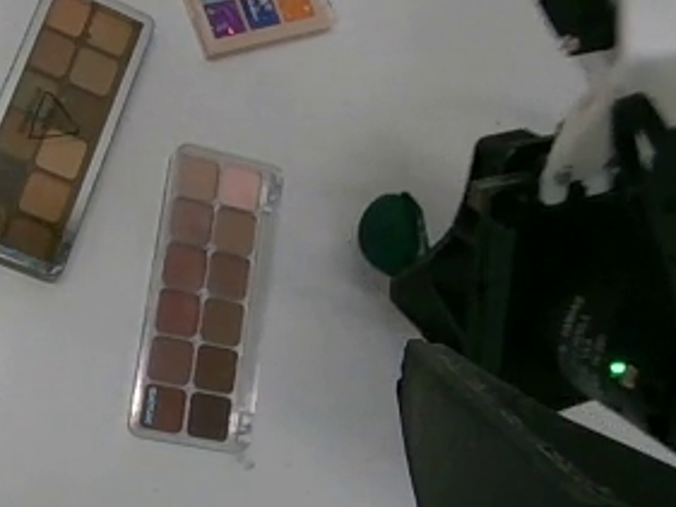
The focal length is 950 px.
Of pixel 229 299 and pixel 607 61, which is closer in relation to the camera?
pixel 607 61

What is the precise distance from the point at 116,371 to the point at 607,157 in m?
0.21

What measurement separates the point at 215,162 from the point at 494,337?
16.8 centimetres

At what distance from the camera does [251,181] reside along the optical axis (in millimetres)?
434

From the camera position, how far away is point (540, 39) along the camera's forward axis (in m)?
0.53

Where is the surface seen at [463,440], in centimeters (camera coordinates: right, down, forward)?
(1.5, 2.3, 12.1)

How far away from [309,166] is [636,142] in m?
0.20

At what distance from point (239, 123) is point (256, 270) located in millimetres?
70

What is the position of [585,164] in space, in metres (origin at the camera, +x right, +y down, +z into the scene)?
(0.073, -0.027, 0.299)

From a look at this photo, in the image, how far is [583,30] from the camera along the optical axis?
0.29 m

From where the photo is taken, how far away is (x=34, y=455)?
369 mm

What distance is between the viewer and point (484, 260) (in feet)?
1.02

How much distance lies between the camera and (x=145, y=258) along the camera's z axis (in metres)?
0.41

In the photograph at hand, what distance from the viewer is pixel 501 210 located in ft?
0.99

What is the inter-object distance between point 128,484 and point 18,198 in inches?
5.05

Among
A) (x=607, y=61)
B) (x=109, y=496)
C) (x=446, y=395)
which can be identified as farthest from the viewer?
(x=109, y=496)

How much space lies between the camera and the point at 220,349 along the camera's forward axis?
410mm

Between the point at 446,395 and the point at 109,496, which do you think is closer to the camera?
the point at 446,395

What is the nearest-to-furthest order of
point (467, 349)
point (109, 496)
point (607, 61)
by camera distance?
1. point (607, 61)
2. point (467, 349)
3. point (109, 496)

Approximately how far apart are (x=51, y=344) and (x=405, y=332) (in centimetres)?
16.8

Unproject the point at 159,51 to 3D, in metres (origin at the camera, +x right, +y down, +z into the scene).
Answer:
(-0.082, -0.093, 0.428)

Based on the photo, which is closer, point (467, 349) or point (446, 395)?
point (446, 395)

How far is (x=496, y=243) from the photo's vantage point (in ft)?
1.00
